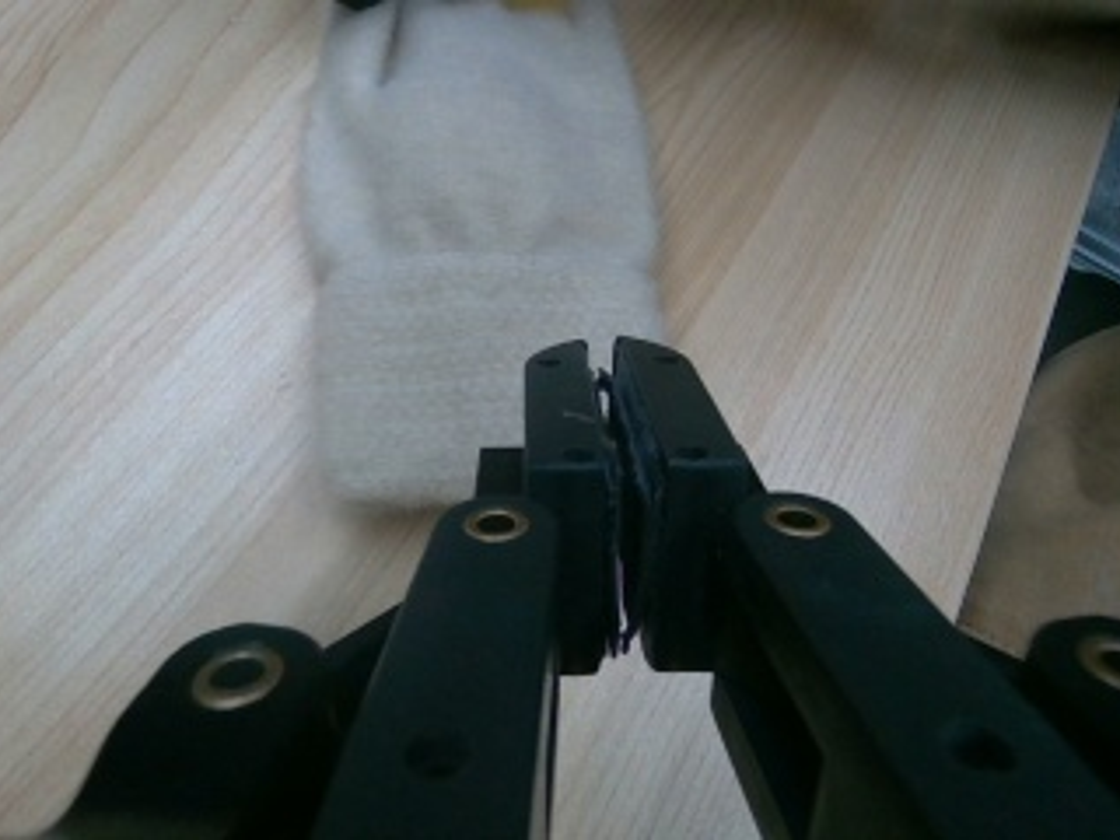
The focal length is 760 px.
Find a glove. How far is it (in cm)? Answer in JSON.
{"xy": [481, 218], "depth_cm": 16.7}
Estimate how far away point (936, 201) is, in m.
0.221
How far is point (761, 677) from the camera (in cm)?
7.4
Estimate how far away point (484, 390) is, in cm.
15.7
